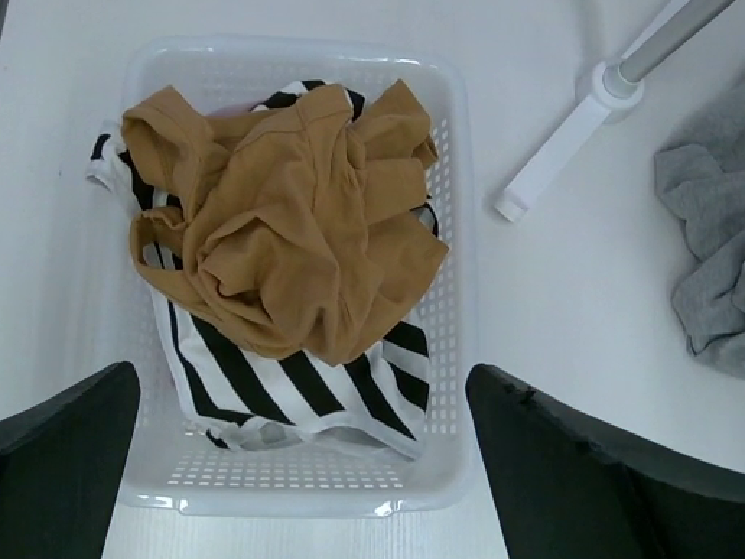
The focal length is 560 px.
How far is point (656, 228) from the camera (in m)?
0.546
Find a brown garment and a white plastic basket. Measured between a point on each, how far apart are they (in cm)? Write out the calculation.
Brown garment: pixel (302, 246), depth ~ 33.5 cm
White plastic basket: pixel (176, 473), depth ~ 39.8 cm
Gap across the image ~ 17.9 cm
Depth gap = 39.8 - 33.5 = 6.3 cm
Distance = sqrt(gap across the image**2 + depth gap**2) = sqrt(17.9**2 + 6.3**2) = 19.0 cm
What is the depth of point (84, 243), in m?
0.503
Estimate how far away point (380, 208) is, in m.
0.394
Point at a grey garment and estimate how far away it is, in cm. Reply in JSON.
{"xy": [715, 169], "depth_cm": 53.7}
